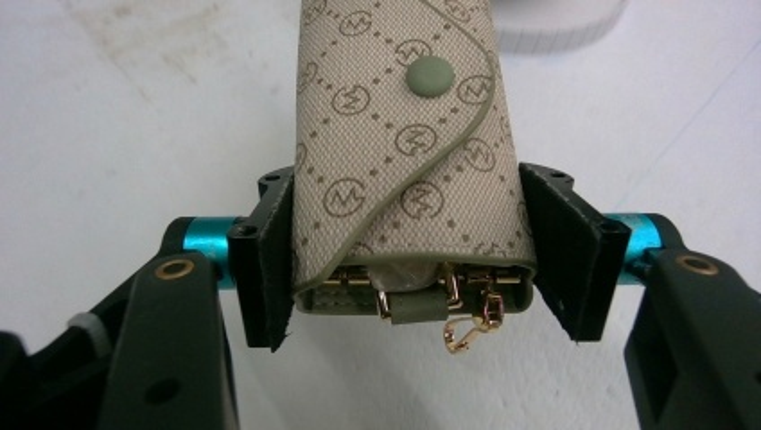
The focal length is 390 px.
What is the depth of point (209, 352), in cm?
5.4
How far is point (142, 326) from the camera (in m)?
0.058
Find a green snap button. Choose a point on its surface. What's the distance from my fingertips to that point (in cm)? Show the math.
Where the fingertips would meet: at (410, 237), depth ≈ 11.2 cm
Green snap button: at (429, 76), depth ≈ 9.6 cm
Ahead = object depth − fingertip depth = 9.6 − 11.2 = -1.6 cm
Right of the fingertips ≈ 0.3 cm
Down from the fingertips ≈ -4.1 cm
Straight-line distance = √(ahead² + right² + down²) = √((-1.6)² + 0.3² + (-4.1)²) = 4.4 cm
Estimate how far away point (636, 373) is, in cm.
7.5
